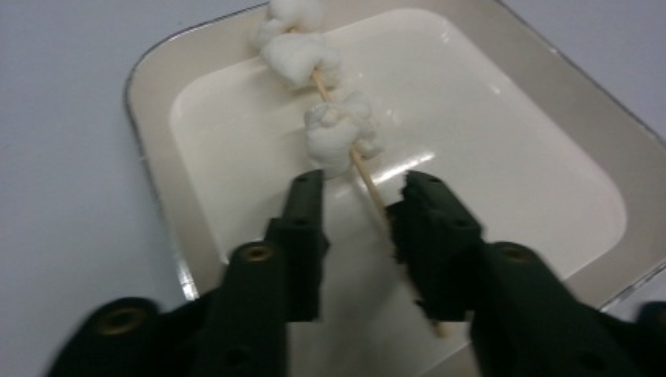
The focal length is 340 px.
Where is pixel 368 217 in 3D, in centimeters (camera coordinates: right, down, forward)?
(1.2, 1.0, 11.7)

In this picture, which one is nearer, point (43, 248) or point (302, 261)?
point (302, 261)

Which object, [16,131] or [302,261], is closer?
[302,261]

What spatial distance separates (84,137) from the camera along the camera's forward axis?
133mm

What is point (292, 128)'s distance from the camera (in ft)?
0.438

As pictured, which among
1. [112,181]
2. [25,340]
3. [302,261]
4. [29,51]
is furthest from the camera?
[29,51]

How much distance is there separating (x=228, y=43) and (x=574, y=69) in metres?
0.134

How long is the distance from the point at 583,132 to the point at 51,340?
7.48 inches

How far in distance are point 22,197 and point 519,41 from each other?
19.7 centimetres

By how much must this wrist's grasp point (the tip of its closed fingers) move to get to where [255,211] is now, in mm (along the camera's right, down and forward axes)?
(-36, 0, 4)

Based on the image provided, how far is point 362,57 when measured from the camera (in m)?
0.151

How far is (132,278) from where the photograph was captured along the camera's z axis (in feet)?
0.355

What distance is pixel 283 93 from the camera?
0.141m

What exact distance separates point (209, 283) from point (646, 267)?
0.409 ft

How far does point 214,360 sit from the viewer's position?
44mm

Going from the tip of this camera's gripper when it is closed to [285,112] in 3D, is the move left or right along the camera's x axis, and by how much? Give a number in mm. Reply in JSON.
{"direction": "left", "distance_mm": 29}

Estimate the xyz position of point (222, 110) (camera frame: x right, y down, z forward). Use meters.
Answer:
(-0.045, -0.031, 0.137)

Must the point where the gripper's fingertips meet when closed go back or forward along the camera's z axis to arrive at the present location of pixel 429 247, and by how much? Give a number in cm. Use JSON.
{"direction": "back", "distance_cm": 4.1}

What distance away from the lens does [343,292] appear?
10.5 cm

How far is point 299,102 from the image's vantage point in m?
0.139

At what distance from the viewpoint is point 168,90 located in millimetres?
134

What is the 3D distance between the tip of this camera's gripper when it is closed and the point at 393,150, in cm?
3.0

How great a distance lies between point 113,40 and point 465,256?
0.586 feet

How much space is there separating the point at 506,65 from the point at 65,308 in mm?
183

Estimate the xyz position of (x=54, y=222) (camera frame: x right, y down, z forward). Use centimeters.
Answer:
(-9.6, 1.2, 11.7)

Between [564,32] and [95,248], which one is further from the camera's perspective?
[564,32]

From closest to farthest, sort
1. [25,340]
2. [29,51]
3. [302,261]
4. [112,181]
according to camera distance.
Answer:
[302,261]
[25,340]
[112,181]
[29,51]
